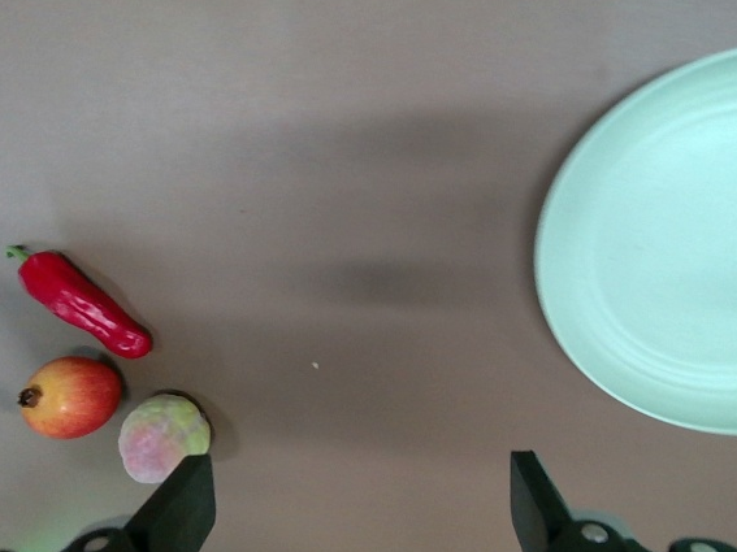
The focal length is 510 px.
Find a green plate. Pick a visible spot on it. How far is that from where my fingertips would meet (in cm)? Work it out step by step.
Where the fingertips would meet: at (362, 461), depth: about 16.4 cm
Green plate: at (671, 253), depth: about 30.7 cm
Forward = object depth - fingertip depth = 30.7 - 16.4 = 14.3 cm
Right of the fingertips: about 18.0 cm
Down from the fingertips: about -7.5 cm
Distance = sqrt(forward^2 + right^2 + down^2) = sqrt(14.3^2 + 18.0^2 + (-7.5)^2) = 24.2 cm
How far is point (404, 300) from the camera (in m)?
0.378
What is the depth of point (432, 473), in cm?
42.4
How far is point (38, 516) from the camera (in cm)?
63.8
